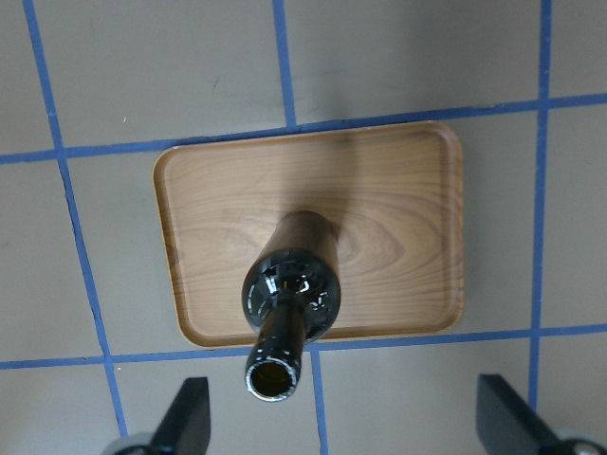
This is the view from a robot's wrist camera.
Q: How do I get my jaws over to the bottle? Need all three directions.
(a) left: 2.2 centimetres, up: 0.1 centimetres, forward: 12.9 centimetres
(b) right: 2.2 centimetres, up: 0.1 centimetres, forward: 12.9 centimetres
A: (a) left: 2.2 centimetres, up: 0.1 centimetres, forward: 12.9 centimetres
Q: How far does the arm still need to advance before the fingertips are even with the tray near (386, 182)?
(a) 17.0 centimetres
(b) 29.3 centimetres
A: (b) 29.3 centimetres
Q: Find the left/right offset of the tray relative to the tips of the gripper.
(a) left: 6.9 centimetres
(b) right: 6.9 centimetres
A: (b) right: 6.9 centimetres
